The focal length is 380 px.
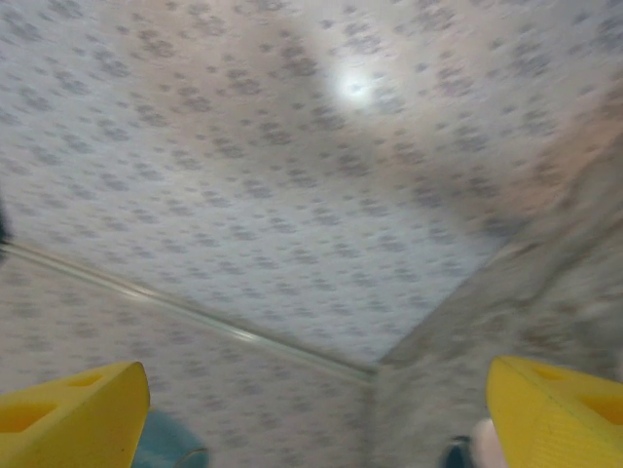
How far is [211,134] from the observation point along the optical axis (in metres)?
0.603

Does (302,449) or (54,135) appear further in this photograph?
(302,449)

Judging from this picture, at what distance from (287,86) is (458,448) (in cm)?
50.4

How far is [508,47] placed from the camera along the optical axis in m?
0.448

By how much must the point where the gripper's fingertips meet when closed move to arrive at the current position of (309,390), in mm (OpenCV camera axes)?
(-10, 344, 830)

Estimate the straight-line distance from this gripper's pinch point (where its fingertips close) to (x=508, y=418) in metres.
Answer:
0.044

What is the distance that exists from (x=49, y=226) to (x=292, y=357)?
2.106ft

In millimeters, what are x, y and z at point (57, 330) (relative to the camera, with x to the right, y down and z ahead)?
(-556, 208, 821)

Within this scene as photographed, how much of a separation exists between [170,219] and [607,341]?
0.709m

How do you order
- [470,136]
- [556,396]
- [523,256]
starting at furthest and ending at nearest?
[523,256] > [470,136] > [556,396]

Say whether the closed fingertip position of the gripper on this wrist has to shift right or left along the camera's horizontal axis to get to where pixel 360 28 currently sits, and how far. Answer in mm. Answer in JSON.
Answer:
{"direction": "right", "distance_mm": 58}

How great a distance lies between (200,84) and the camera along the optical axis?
0.551m

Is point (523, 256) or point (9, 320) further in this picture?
point (9, 320)

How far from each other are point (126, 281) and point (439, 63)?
0.827 metres

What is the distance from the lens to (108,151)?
666 millimetres

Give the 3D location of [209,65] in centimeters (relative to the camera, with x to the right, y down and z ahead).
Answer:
(-14.4, -23.6, 52.9)

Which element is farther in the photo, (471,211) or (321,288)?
(321,288)

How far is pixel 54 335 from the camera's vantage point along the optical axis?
81.1 cm

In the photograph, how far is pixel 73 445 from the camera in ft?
0.221

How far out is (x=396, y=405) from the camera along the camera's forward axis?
0.790m

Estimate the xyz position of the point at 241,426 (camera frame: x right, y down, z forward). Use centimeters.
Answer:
(-15.4, 41.6, 81.8)

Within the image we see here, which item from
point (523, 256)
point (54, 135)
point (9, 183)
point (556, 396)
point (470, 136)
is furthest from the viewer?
point (9, 183)

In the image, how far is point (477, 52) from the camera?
0.458 meters

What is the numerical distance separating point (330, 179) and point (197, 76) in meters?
0.252

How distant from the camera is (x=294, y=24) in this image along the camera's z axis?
18.70 inches

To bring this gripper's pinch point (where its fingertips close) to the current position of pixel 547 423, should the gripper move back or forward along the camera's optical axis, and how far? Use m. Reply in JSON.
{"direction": "back", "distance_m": 0.022}

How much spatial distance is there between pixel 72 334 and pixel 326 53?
78.4cm
